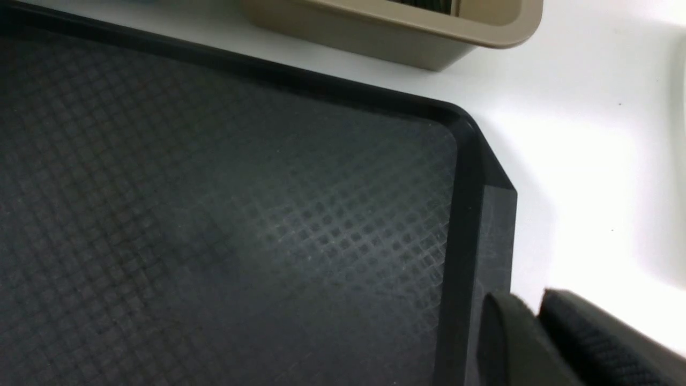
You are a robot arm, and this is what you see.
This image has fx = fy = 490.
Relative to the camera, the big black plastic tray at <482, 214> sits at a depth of 35 centimeters.
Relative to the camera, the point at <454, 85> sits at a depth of 40 centimeters.
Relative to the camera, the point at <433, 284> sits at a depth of 35 centimeters.
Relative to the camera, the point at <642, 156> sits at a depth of 41 centimeters.
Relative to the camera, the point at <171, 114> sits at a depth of 36 centimeters.
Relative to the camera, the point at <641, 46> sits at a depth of 44 centimeters.
